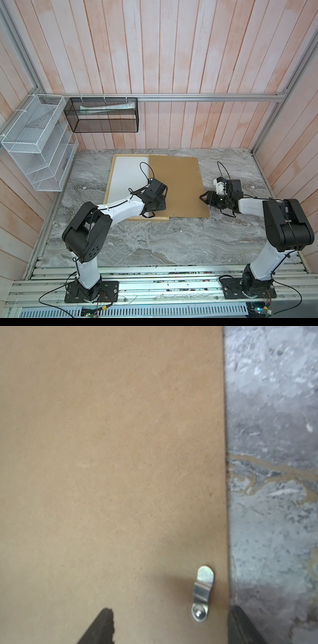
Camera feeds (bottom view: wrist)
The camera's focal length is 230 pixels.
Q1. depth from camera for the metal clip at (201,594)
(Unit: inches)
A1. 4.0 in

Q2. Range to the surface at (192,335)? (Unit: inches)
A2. 4.6 in

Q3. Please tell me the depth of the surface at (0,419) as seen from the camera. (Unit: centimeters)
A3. 24.0 cm

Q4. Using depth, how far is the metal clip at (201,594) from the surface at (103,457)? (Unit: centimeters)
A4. 9.3 cm

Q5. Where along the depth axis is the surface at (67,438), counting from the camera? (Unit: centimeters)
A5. 16.8 cm

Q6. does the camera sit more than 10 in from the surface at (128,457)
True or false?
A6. false

